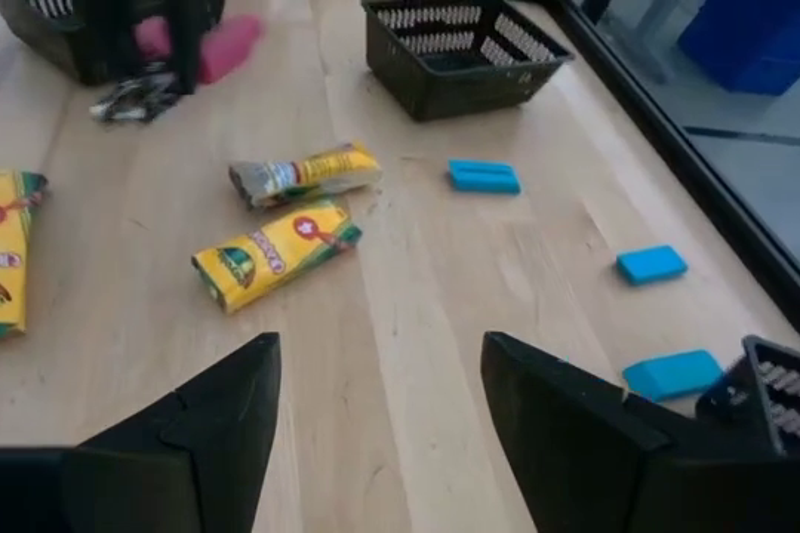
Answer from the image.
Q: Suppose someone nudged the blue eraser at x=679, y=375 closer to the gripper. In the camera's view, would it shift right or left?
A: left
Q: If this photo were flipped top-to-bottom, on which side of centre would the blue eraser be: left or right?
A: right
